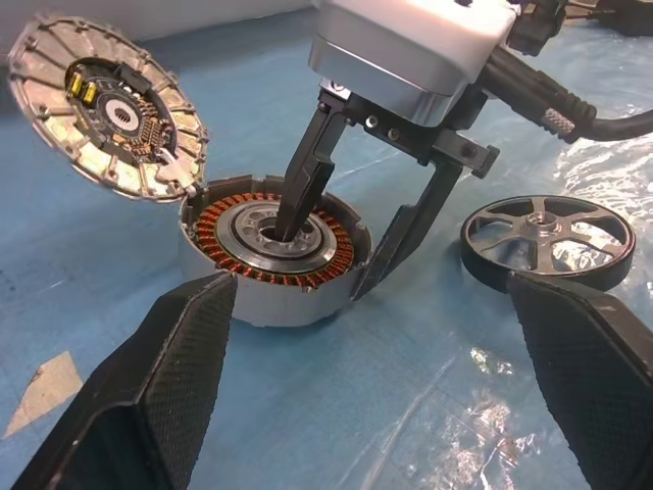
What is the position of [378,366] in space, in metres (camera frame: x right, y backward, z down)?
(0.024, -0.181, 0.053)

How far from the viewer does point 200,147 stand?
21.1cm

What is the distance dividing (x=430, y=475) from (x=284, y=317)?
82 millimetres

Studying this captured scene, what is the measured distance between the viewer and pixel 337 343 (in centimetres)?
19.0

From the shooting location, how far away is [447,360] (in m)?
0.184

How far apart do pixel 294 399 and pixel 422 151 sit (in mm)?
114

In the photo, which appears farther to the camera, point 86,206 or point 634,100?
point 634,100

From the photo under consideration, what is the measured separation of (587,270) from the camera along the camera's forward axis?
18.7 cm

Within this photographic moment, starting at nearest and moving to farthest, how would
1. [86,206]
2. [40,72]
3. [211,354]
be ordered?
[211,354]
[40,72]
[86,206]

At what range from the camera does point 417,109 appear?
0.354ft

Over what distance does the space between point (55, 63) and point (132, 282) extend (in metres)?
0.109

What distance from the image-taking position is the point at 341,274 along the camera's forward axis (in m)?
0.185

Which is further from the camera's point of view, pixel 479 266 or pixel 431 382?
pixel 479 266

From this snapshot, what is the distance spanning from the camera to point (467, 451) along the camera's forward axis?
0.154 metres

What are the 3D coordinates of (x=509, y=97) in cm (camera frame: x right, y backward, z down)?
(5.9, -12.7, -4.8)

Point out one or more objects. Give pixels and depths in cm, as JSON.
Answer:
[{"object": "lid", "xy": [107, 116], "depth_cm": 17.1}, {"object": "motor housing", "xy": [268, 257], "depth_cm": 18.1}]

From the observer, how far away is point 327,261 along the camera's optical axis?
188 mm

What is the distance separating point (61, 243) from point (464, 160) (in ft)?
0.741
